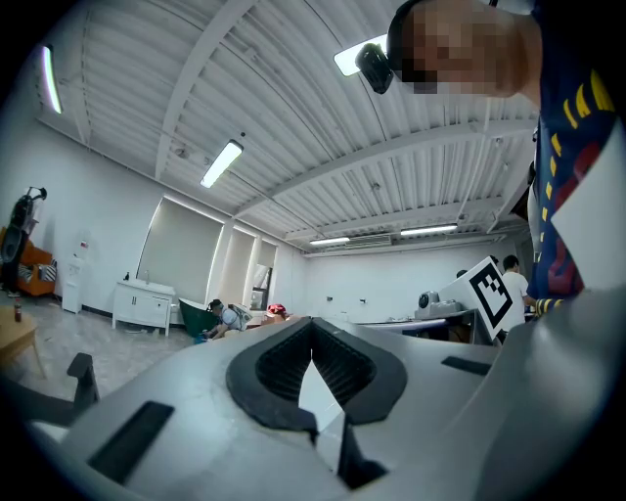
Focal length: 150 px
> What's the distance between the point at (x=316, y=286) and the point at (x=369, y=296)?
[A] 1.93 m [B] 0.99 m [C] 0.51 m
A
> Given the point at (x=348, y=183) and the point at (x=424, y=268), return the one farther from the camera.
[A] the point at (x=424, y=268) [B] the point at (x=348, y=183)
A
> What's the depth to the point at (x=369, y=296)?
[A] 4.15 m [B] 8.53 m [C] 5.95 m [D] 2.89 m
A
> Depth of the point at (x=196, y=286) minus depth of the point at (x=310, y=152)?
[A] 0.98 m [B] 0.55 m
A
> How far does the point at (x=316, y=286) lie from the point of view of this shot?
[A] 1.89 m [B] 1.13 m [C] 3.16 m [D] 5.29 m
D
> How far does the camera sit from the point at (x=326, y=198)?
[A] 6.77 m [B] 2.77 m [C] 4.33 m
B
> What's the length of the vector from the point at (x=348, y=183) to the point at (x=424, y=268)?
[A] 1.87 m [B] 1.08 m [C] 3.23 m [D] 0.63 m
C
